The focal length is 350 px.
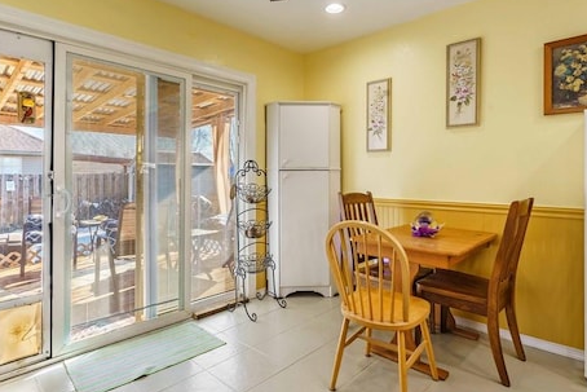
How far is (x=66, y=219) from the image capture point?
239 cm

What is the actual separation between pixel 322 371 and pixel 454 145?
197 cm

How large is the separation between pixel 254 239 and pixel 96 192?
1484 mm

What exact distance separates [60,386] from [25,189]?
1.18 meters

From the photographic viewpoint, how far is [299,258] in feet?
11.5

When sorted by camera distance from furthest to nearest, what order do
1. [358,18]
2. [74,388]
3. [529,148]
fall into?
[358,18] > [529,148] > [74,388]

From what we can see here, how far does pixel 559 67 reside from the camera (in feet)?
7.53

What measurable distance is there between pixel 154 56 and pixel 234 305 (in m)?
2.22

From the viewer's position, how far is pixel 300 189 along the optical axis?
346cm

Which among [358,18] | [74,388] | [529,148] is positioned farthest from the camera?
[358,18]

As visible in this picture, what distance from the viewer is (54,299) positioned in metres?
2.37

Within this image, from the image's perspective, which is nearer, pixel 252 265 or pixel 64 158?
pixel 64 158

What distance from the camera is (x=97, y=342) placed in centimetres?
255

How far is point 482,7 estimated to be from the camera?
2.62 m

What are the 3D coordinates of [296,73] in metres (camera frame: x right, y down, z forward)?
(0.04, -1.39, 3.90)

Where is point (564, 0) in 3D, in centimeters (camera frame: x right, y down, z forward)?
(183, -132, 227)

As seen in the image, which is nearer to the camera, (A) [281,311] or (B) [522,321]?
(B) [522,321]

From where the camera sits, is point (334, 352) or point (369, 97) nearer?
point (334, 352)

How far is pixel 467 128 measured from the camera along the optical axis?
2.76 m

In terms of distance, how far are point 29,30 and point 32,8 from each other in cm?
13

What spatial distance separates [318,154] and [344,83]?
827mm

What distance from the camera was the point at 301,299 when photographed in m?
3.50

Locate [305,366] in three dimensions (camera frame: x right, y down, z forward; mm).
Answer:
(79, 1064, 2276)
